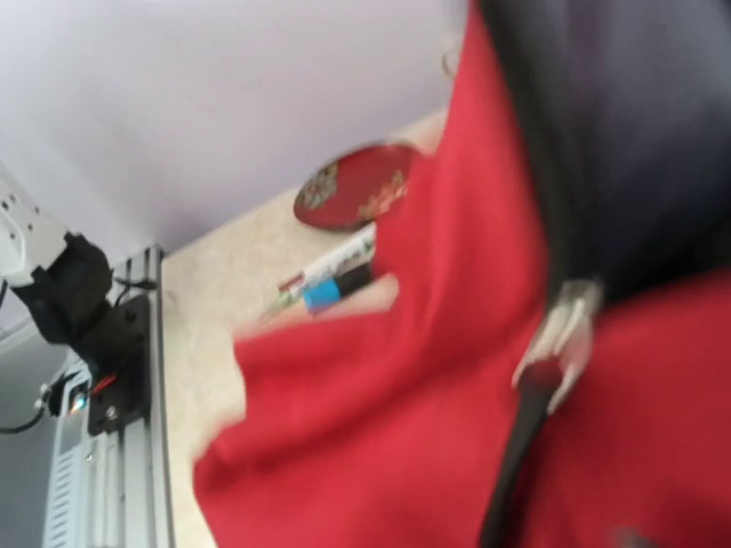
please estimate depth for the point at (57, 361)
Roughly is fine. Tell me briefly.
Roughly 652 millimeters from the viewpoint.
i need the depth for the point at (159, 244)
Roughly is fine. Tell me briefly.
Its depth is about 773 millimeters.
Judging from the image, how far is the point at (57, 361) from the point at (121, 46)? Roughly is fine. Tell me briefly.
I get 381 millimeters.
